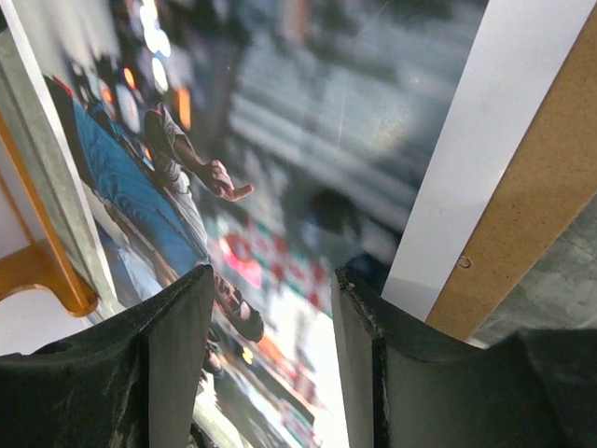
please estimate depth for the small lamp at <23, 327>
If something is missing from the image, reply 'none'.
none
How much distance separates the camera from the brown backing board at <539, 177>? If something is missing from the image, reply 'none'.
89 mm
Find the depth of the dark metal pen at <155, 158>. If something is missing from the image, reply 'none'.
none
